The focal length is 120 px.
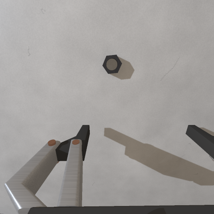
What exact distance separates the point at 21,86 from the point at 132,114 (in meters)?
0.10

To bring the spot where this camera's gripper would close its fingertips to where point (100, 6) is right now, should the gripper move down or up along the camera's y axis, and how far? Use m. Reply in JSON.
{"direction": "up", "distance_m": 0.089}

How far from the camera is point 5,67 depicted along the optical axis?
3.67 inches

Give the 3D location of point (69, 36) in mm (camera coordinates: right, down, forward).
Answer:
(-28, -52, 86)

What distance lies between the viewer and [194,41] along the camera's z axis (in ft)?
0.29

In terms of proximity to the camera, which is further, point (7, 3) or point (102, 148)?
point (102, 148)

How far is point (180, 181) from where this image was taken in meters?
0.14

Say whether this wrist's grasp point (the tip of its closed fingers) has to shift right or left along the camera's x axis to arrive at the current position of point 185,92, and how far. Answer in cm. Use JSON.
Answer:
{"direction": "right", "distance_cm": 4.0}

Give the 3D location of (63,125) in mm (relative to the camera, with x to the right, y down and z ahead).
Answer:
(-42, 18, 112)

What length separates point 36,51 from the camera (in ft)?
0.29

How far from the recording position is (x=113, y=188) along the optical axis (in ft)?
0.46

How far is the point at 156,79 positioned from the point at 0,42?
125 mm

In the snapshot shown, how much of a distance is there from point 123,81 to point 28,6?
0.280 feet

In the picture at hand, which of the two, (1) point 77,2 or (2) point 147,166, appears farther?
(2) point 147,166

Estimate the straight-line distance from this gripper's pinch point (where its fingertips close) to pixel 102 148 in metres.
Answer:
0.04

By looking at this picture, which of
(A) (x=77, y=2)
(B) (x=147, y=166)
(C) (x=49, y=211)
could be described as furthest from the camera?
(B) (x=147, y=166)

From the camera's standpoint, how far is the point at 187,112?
107 millimetres

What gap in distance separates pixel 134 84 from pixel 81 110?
0.172ft

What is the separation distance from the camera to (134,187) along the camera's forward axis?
141mm

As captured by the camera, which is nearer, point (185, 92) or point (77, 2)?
point (77, 2)

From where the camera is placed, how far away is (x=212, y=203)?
151 millimetres

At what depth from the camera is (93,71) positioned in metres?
0.09

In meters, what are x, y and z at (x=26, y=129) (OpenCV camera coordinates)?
(-0.078, 0.022, 0.113)

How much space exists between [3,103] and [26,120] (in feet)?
0.08

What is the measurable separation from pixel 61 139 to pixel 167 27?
0.13m

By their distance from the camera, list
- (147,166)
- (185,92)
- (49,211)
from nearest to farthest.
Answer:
(49,211)
(185,92)
(147,166)

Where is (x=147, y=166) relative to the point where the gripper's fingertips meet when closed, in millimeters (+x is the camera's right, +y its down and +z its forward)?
(17, 46, 28)
